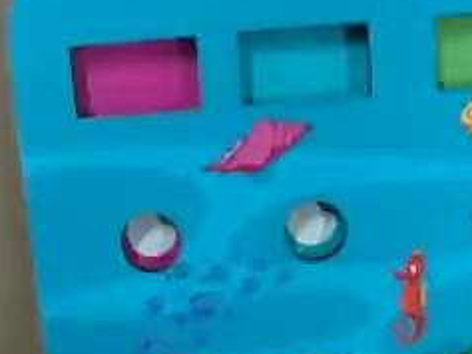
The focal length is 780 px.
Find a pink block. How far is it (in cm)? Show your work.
Pixel: (122, 78)
Edge pixels: (75, 83), (198, 72)
Size in the image = √((198 - 75)² + (83 - 72)²) = 123 px
Physical size ≈ 2.6 cm
Depth = focal length · physical size / size in the image = 780 · 2.6 / 123 = 16.5 cm
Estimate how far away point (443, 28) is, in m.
0.160
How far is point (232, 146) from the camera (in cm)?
16.3
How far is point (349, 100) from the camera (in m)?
0.161
